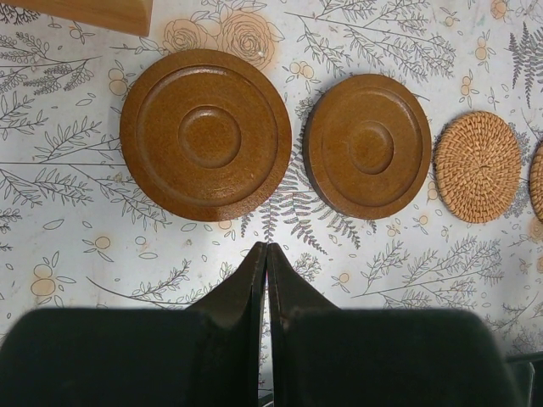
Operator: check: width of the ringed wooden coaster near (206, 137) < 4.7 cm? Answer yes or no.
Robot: no
